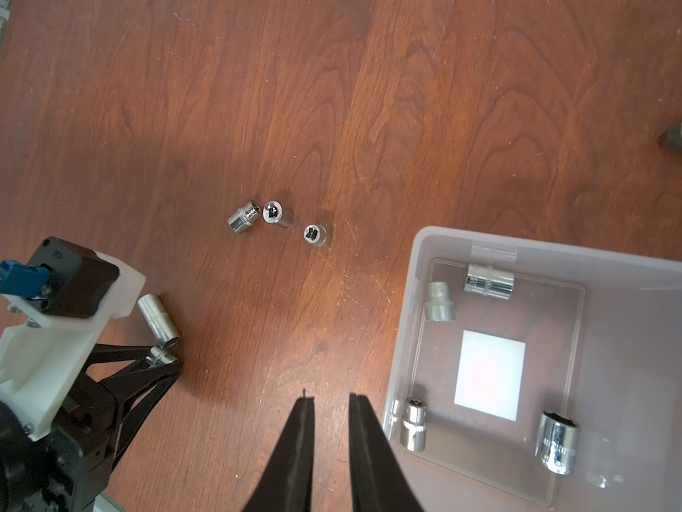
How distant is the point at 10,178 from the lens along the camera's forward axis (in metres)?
0.35

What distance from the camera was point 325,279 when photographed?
22.3 centimetres

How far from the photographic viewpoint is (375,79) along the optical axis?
8.74 inches

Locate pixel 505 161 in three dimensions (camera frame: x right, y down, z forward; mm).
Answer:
(110, -59, 195)

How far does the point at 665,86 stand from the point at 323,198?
220 millimetres

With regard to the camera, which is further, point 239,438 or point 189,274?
point 189,274

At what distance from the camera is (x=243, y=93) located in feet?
0.84

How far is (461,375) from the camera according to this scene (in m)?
0.19

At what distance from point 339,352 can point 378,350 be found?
0.03m

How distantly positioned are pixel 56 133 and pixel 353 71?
0.37 meters

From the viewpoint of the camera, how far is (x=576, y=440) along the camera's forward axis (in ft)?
0.53

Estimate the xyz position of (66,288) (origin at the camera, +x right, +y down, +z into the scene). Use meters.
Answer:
(-0.144, 0.016, 0.147)

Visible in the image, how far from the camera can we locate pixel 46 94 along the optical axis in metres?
0.35

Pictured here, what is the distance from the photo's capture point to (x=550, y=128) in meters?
0.19

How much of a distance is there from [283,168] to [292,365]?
0.490ft

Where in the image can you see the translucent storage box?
(646, 376)

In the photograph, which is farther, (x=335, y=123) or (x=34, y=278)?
(x=335, y=123)
